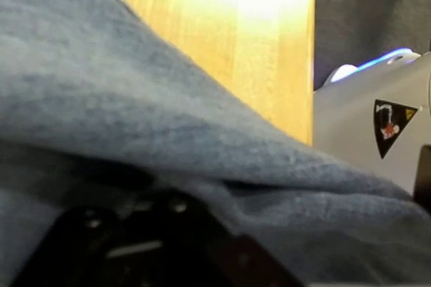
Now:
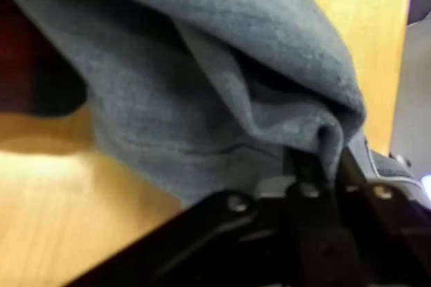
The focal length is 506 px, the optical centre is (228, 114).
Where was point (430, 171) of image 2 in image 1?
hidden
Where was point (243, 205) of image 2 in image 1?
on the gripper
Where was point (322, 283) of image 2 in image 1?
on the gripper
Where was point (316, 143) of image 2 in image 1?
moved
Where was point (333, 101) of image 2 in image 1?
moved
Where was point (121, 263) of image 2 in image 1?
on the gripper
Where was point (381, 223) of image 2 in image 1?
on the gripper
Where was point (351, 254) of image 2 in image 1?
on the gripper
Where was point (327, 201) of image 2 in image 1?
on the gripper
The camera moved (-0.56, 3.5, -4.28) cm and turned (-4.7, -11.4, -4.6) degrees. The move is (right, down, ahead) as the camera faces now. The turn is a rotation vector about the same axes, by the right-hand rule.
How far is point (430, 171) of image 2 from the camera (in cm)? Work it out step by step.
Same point in image 1: hidden, so can't triangulate
Depth ≈ 40.0 cm
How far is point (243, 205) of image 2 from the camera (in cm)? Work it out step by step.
Same point in image 1: it moves with the camera, so can't triangulate
Depth ≈ 11.7 cm
